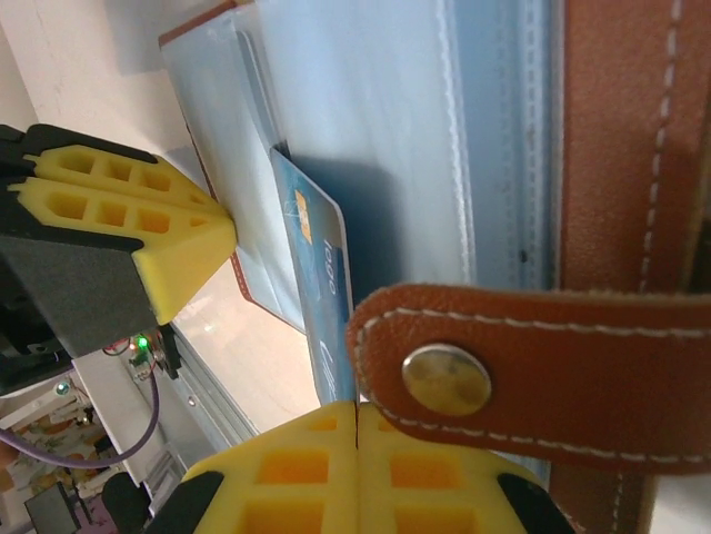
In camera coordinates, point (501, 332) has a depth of 0.044 m.
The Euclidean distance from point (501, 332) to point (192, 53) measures 0.134 m.
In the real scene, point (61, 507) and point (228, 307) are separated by 3.772 m, point to point.
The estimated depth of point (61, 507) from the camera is 2.998 m.
